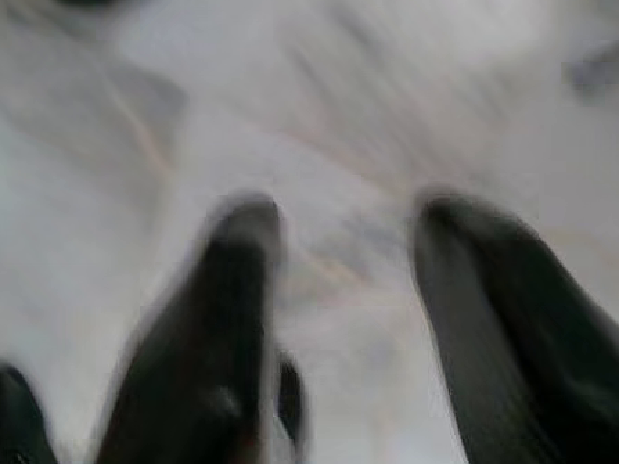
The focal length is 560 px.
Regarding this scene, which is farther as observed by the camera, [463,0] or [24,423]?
[463,0]

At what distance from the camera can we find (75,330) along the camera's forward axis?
687 mm

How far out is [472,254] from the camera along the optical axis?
7.5cm

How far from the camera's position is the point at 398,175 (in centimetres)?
71.1

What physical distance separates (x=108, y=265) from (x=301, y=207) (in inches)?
9.94

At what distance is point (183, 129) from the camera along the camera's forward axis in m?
0.714

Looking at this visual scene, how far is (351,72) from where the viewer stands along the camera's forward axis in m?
0.722

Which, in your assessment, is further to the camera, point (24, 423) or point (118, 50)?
point (118, 50)

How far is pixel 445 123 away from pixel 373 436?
0.392 metres

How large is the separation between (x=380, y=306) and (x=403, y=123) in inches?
9.10

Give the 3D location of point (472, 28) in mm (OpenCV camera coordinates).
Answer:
(215, -269, 737)

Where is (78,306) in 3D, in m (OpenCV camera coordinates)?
(-0.289, 0.093, 0.690)

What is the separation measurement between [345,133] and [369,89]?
67 millimetres

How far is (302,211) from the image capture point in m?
0.703

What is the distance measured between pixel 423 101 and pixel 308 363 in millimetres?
358

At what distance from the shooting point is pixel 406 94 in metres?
0.721

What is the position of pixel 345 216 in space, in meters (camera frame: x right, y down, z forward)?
(0.043, -0.019, 0.705)

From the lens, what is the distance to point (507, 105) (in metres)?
0.730

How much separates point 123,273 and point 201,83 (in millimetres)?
265

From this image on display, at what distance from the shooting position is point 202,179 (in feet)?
2.313
